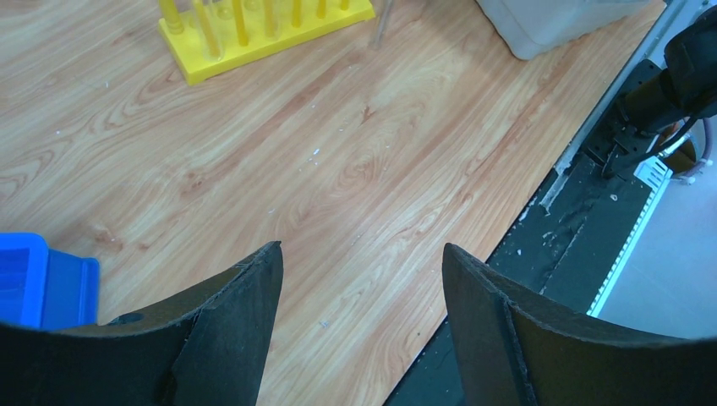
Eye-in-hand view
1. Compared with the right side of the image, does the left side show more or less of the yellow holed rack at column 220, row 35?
more
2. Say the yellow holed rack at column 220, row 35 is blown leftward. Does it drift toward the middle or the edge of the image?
the edge
